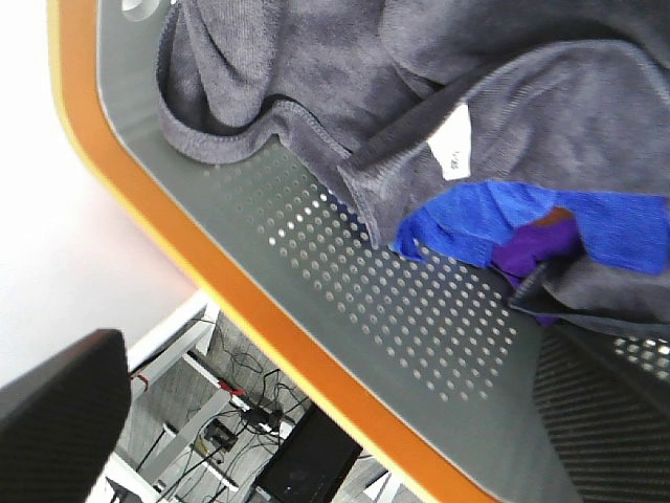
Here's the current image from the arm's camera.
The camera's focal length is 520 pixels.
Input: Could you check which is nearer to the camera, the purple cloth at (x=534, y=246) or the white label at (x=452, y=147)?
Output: The white label
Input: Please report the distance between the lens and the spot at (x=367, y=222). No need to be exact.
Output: About 331 millimeters
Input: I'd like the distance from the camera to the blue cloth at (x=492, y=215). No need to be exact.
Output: About 329 millimeters
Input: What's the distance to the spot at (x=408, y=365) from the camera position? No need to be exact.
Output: About 309 millimeters
